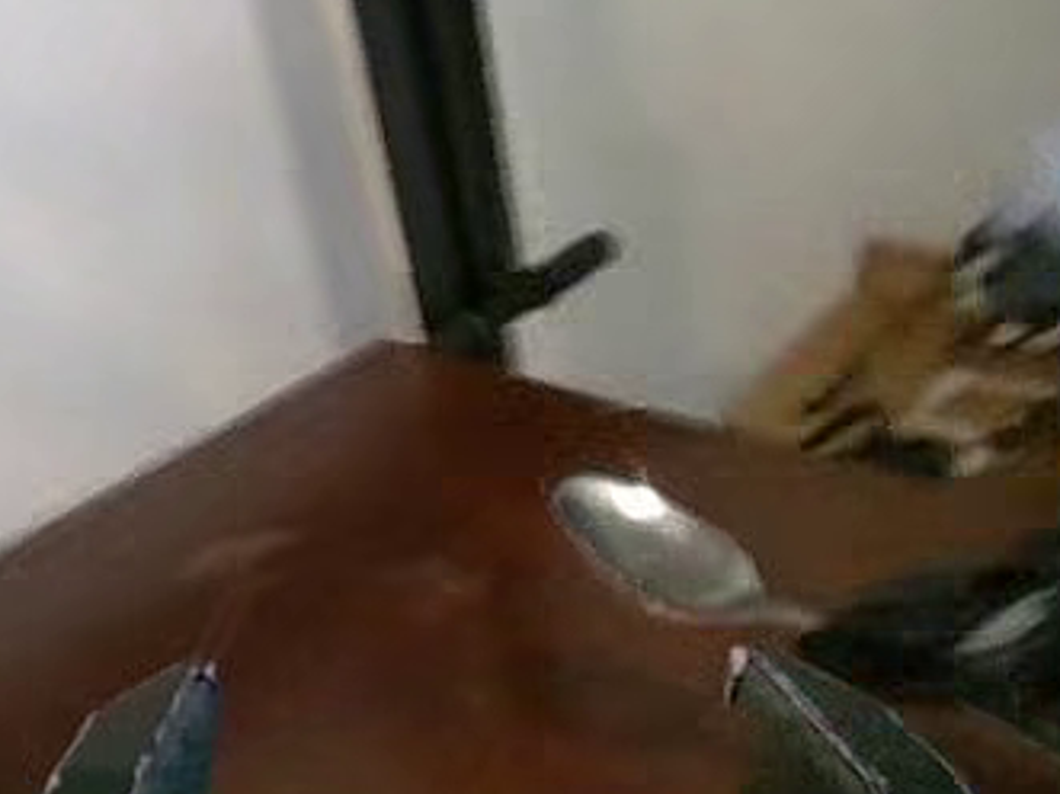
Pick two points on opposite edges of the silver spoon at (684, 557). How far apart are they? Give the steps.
True span ≈ 2.7 cm
Edge pixels: (650, 608), (707, 523)
Span in the image = √((707 - 650)² + (608 - 523)²) = 102 px
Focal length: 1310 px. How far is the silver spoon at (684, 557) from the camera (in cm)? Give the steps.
Depth = focal length · true span / span in the image = 1310 · 2.7 / 102 = 34.7 cm
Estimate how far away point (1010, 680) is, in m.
0.29
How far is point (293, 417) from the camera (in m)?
0.63
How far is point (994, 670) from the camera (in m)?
0.29
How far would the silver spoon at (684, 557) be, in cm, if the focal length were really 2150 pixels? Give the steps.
Depth = focal length · true span / span in the image = 2150 · 2.7 / 102 = 56.9 cm
